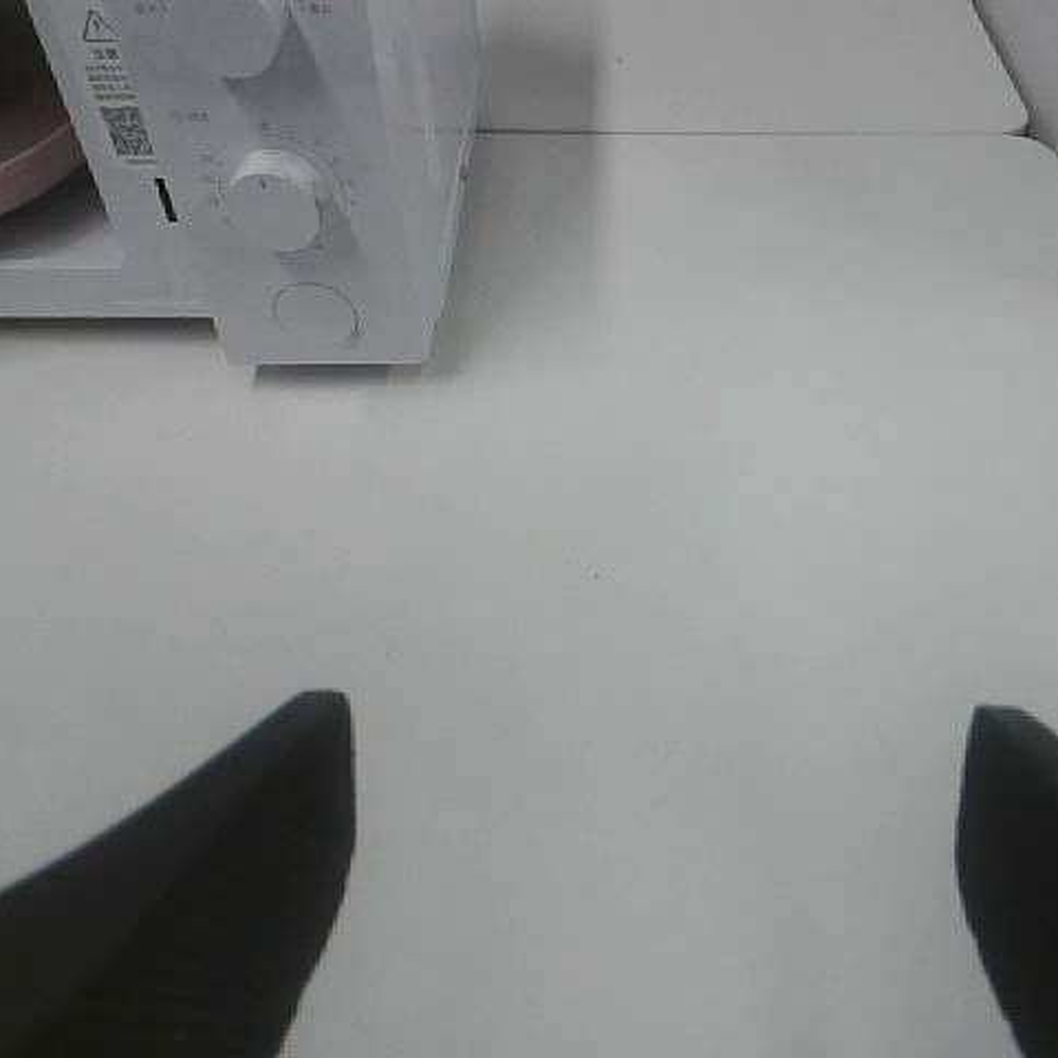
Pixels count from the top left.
1. please estimate depth for the round button at pixel (318, 314)
48.6cm
2. the round button at pixel (318, 314) how wide
3.4cm
